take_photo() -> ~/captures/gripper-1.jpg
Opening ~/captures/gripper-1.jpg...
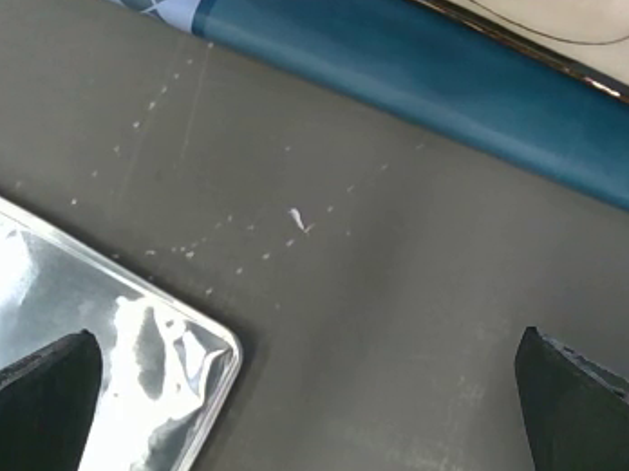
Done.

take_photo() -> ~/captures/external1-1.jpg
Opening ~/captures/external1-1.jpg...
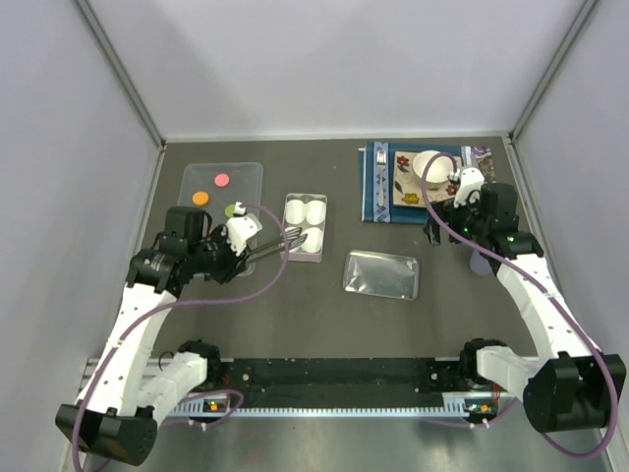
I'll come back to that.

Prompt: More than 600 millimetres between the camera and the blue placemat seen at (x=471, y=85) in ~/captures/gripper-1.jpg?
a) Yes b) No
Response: b

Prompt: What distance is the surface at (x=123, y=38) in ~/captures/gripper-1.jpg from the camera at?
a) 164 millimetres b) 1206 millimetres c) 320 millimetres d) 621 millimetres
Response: c

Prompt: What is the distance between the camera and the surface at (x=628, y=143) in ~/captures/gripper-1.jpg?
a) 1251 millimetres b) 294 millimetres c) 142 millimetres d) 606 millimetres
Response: b

